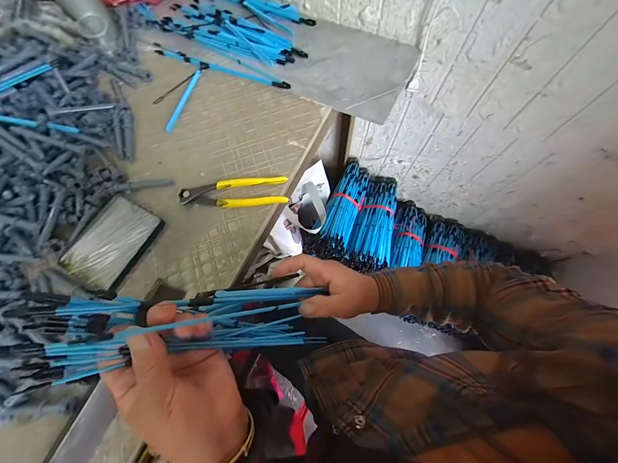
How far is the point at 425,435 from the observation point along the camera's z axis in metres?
0.199

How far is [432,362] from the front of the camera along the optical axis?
25.7 centimetres

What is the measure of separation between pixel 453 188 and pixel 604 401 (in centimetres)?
70.2

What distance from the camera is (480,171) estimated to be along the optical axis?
0.683 meters

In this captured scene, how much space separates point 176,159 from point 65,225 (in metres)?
0.185

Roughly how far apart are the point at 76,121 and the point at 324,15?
1.606 ft

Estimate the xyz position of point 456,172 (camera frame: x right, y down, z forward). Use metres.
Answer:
(0.405, -0.162, 0.719)

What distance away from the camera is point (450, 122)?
0.596m

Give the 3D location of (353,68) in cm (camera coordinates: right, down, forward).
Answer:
(8.2, -29.7, 47.9)

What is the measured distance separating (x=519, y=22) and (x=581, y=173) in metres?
0.357

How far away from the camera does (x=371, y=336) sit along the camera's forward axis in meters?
1.056

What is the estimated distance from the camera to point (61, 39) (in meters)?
0.463

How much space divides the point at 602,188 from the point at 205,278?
0.801 m

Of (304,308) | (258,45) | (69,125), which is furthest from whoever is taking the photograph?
(258,45)

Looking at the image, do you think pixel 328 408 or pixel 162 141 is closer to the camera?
pixel 328 408

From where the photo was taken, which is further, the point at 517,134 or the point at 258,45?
the point at 517,134

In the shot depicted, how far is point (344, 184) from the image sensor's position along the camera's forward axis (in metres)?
0.812

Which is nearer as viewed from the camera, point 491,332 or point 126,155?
point 491,332

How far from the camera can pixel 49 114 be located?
412 millimetres

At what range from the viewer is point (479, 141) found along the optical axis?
605mm

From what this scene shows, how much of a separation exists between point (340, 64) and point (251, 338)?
0.487m

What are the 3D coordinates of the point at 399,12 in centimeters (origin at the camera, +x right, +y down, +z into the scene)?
(15.9, -38.4, 45.9)

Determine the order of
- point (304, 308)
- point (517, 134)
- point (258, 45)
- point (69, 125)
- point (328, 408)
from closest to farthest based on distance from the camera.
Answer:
point (304, 308)
point (328, 408)
point (69, 125)
point (258, 45)
point (517, 134)
